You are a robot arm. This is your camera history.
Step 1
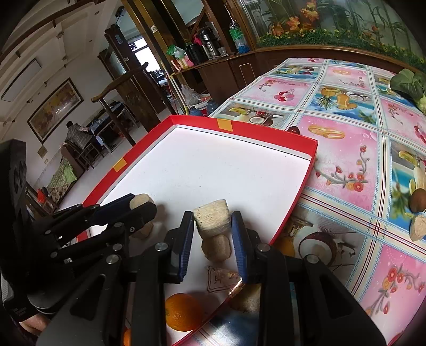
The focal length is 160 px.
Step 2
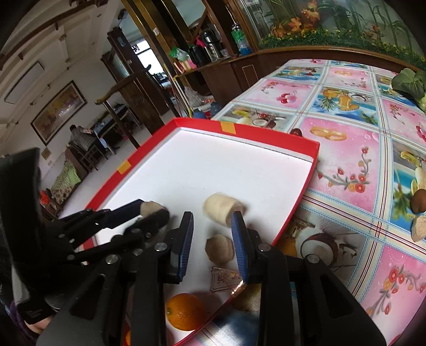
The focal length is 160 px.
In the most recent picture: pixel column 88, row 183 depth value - 283.3 centimeters
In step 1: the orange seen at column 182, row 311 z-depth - 8.1 centimeters
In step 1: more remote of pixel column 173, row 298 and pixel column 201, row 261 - pixel column 201, row 261
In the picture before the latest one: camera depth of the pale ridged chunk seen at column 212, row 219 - 11.2 centimeters
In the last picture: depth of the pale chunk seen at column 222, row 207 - 13.4 centimeters
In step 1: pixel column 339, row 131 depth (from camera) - 16.1 centimeters
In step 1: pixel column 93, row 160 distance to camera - 322.2 centimeters
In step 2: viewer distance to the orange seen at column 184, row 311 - 8.3 centimeters
